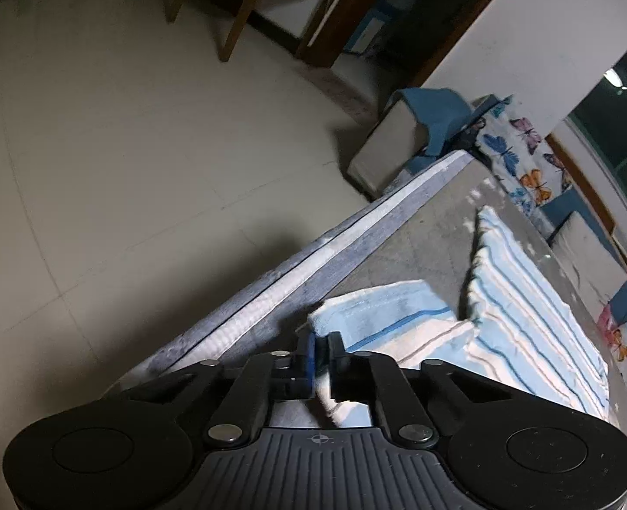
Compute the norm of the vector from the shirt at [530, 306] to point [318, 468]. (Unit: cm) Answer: 39.3 centimetres
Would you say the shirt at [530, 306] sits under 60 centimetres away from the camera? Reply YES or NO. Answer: YES
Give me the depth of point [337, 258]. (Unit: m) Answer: 0.231 metres
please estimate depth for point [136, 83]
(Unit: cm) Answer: 123.6 centimetres
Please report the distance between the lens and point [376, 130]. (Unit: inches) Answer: 50.0 inches
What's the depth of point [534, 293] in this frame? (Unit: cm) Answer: 36.5 centimetres
